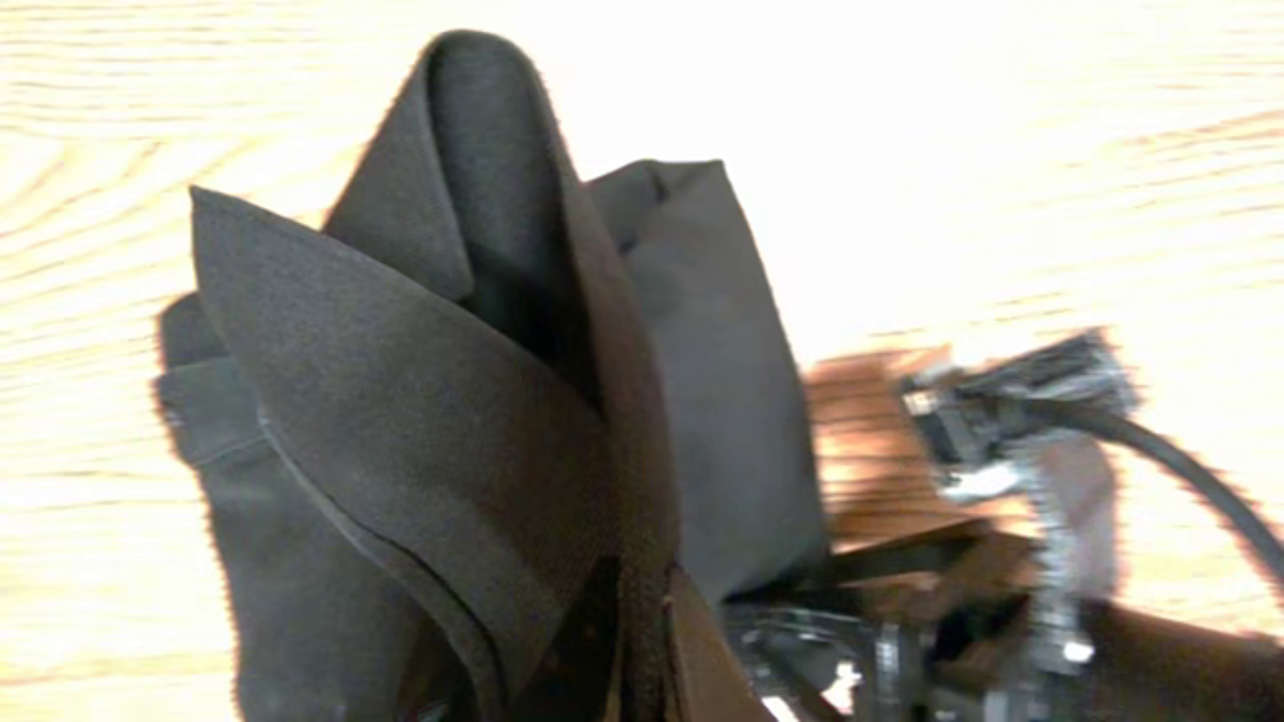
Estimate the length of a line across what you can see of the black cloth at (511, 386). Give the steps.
Real size ~ 22.0 cm
Opposite edges: (200, 467), (775, 318)
Size in pixels = sqrt((775 - 200)**2 + (467 - 318)**2) = 594 px
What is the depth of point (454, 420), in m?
0.205
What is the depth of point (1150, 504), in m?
0.257
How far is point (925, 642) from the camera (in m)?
0.156
